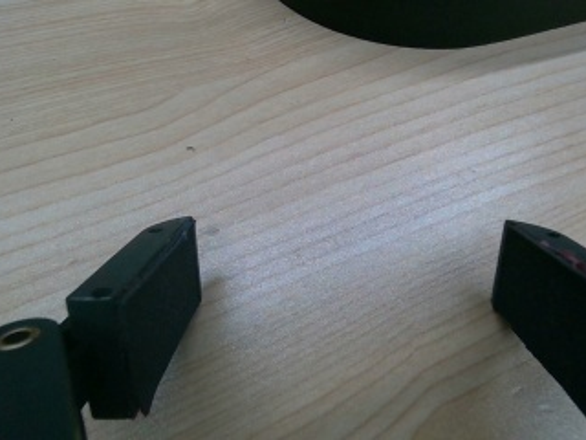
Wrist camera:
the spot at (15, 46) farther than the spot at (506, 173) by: 3.0 cm
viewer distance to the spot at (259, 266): 11.3 cm
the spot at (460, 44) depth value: 15.1 cm
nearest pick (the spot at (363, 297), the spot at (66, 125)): The spot at (363, 297)
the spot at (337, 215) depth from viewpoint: 12.0 cm
